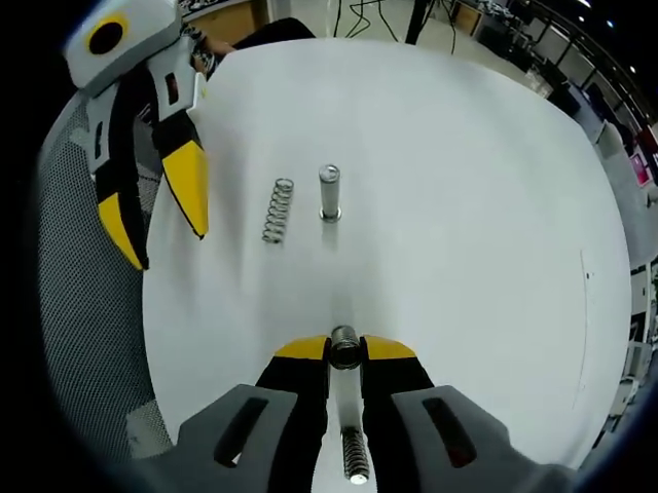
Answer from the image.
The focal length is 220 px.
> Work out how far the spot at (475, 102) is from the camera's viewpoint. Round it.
about 9 inches
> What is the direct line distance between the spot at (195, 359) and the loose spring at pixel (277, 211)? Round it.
about 6 inches
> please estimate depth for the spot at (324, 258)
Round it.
about 6 inches
